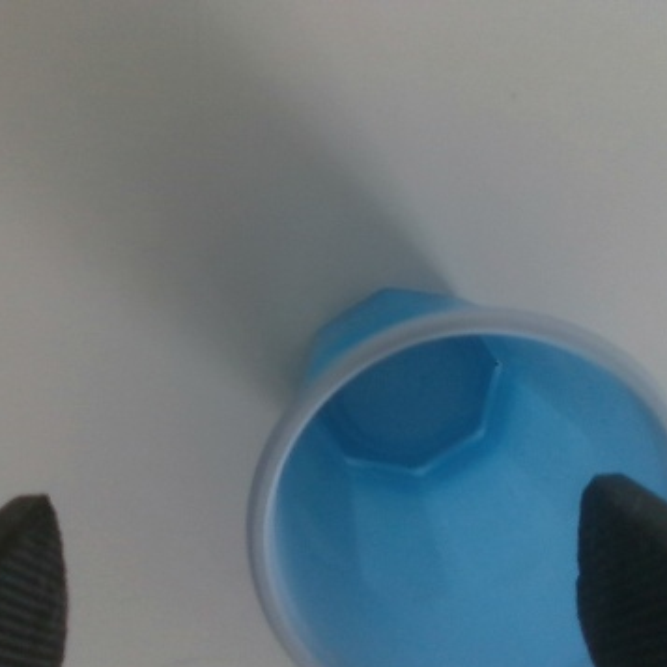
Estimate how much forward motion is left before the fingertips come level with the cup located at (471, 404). about 9.3 centimetres
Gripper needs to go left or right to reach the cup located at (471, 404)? right
